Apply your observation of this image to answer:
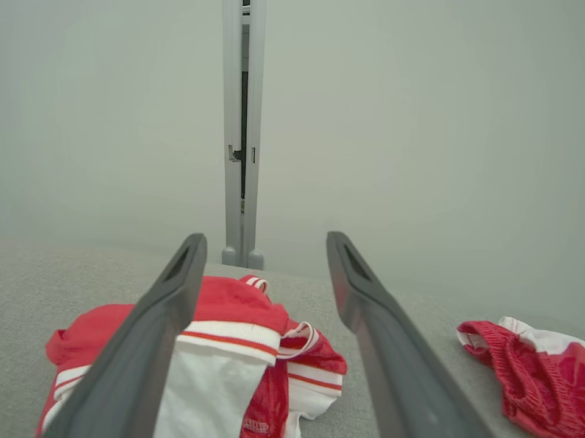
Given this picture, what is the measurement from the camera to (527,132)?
60.8cm

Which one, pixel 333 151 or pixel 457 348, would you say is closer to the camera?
pixel 457 348

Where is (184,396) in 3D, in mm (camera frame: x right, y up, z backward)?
(-66, -110, -177)

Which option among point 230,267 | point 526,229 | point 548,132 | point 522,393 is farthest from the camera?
point 526,229

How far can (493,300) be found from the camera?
73.9 centimetres

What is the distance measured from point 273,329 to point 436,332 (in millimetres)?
271

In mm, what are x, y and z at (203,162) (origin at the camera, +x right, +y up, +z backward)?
(-209, 134, -687)

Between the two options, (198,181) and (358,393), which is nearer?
(358,393)

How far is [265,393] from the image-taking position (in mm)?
230

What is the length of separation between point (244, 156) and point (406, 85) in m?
0.356

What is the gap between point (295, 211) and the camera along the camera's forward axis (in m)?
0.710

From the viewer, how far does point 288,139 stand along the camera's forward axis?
2.138 feet

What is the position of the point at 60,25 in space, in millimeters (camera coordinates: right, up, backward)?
(-516, 436, -595)

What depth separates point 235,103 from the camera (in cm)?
63.5

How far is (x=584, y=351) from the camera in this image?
0.963 ft

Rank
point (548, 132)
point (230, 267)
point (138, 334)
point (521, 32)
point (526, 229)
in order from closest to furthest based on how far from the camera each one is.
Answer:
1. point (138, 334)
2. point (230, 267)
3. point (521, 32)
4. point (548, 132)
5. point (526, 229)

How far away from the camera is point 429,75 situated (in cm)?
58.5

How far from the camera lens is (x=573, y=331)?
0.419 metres

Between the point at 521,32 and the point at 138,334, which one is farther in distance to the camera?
the point at 521,32

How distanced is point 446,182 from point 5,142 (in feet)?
3.627

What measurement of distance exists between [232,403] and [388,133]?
580mm

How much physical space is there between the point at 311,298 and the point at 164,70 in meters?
0.567

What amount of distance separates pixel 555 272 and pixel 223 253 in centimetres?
75.4
